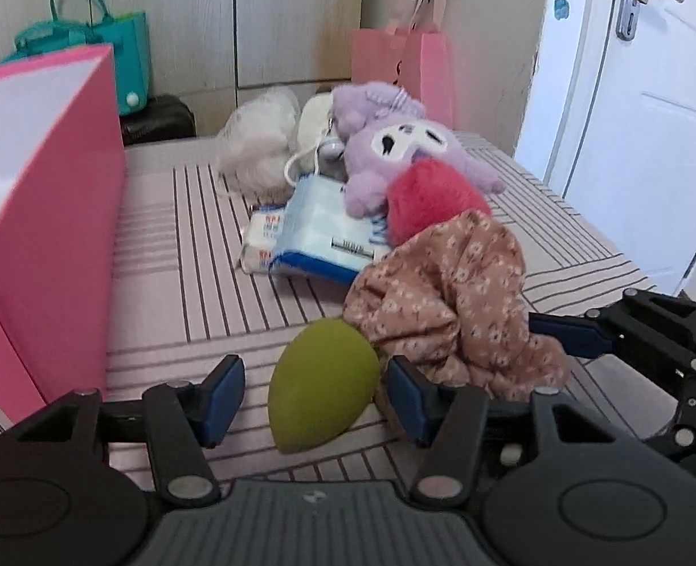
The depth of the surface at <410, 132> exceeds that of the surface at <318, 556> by 19.9 centimeters.
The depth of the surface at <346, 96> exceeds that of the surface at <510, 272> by 7.8 centimeters.
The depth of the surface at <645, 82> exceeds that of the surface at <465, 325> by 42.6 centimeters.
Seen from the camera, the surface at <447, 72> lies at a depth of 70.5 centimeters.
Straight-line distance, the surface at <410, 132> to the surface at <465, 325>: 13.1 centimeters.
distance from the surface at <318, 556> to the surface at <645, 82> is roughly 89.9 centimeters
